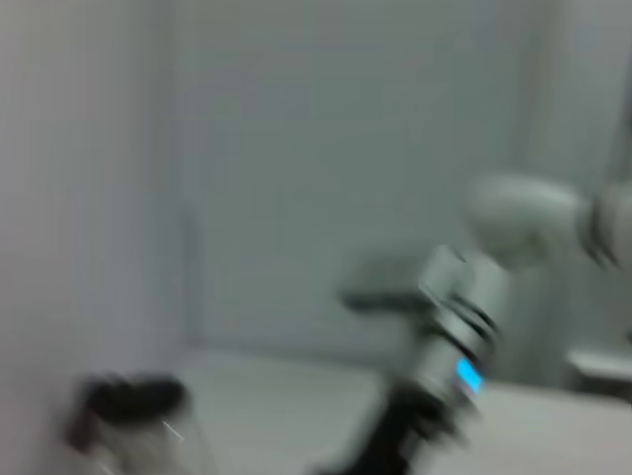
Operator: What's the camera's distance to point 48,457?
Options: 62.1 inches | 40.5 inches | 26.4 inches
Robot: 26.4 inches
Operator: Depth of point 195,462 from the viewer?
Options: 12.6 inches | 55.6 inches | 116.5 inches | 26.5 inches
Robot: 26.5 inches
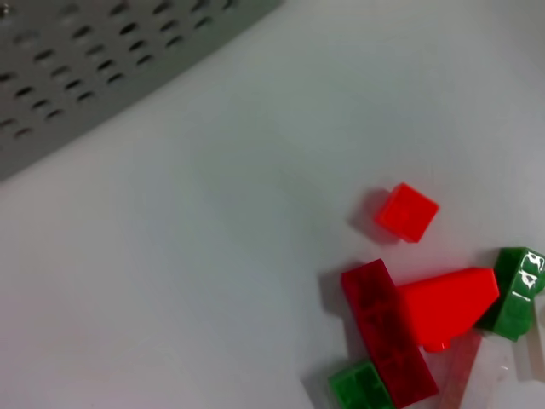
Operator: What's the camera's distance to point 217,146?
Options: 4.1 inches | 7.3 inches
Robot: 7.3 inches
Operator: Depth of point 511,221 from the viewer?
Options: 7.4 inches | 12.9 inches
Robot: 7.4 inches
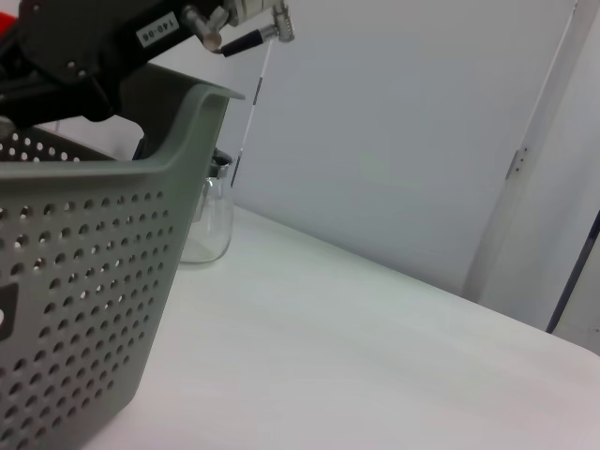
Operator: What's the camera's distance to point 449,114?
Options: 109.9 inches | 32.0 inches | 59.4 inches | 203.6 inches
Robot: 32.0 inches
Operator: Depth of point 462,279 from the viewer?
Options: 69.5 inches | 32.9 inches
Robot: 32.9 inches
